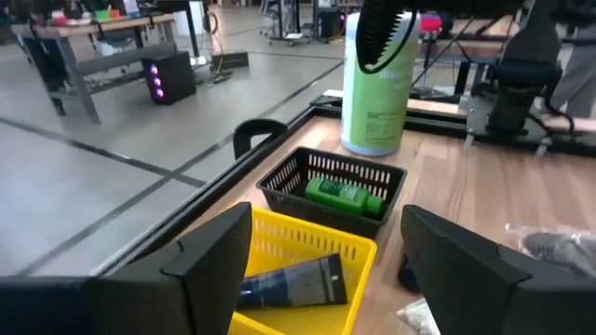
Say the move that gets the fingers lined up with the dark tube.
left: 0 centimeters; down: 14 centimeters
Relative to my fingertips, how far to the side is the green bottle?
right: 5 centimeters
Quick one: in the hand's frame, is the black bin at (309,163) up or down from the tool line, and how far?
down: 8 centimeters
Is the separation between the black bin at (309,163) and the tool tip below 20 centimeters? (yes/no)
no
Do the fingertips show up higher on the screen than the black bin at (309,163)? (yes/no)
no
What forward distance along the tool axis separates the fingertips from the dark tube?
around 12 centimeters
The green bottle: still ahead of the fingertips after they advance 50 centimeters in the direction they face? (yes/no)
no
